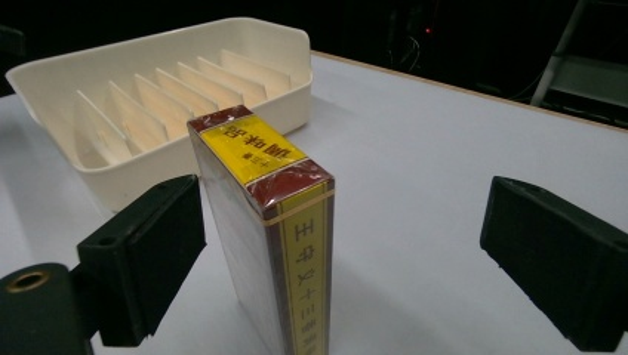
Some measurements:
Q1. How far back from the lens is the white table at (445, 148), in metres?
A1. 0.305 metres

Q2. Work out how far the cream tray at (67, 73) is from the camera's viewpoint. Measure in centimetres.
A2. 27.7 centimetres

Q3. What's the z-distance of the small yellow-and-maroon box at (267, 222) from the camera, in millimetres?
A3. 81 millimetres

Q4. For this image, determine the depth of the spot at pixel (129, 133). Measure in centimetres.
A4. 32.4 centimetres

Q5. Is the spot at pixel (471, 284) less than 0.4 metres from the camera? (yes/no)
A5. yes

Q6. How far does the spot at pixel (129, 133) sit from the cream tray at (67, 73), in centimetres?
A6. 7.2 centimetres

